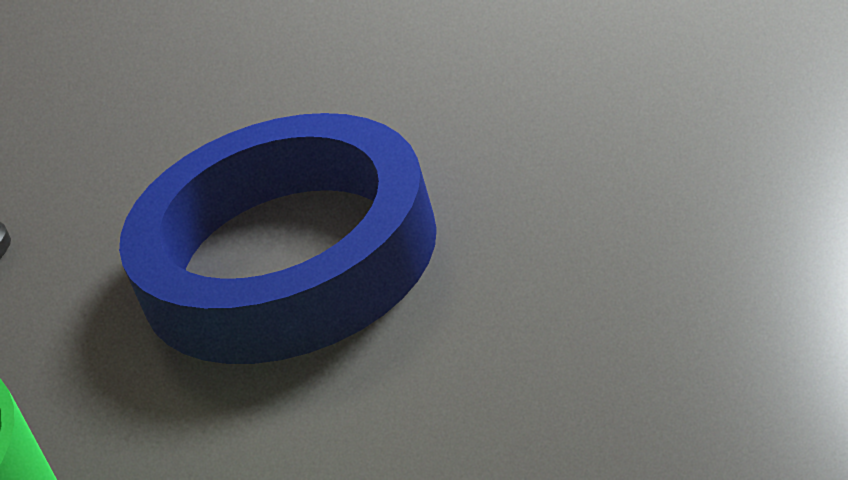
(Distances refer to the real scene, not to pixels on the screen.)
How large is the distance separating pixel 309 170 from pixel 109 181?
0.298 feet

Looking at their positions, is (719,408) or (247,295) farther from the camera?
(247,295)

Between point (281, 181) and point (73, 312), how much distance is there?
0.284 feet

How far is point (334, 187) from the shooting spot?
578 mm

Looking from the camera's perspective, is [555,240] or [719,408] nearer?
[719,408]

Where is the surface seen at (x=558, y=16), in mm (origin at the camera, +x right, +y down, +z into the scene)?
(53, -88, 638)

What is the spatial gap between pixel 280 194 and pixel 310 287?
9.2 cm

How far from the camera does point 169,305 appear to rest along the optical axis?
20.11 inches

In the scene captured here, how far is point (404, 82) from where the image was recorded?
626 millimetres

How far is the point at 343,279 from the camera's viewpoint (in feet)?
1.646

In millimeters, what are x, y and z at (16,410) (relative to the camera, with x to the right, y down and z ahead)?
(-91, 38, 362)

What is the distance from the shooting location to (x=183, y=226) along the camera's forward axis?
22.12 inches

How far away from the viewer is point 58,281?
0.575 metres

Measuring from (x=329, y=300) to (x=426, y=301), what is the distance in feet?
0.111

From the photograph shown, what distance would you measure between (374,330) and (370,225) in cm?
3.4

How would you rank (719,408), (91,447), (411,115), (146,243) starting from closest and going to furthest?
1. (719,408)
2. (91,447)
3. (146,243)
4. (411,115)

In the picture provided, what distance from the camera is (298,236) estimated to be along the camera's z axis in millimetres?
563

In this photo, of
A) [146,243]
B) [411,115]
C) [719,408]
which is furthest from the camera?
[411,115]

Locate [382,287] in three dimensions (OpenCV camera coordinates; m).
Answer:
(-0.013, 0.015, 0.513)

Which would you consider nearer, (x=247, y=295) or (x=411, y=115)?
(x=247, y=295)

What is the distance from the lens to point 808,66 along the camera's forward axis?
22.48 inches

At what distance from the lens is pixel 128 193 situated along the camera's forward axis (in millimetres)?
610

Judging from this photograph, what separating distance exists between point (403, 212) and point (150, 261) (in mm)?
85
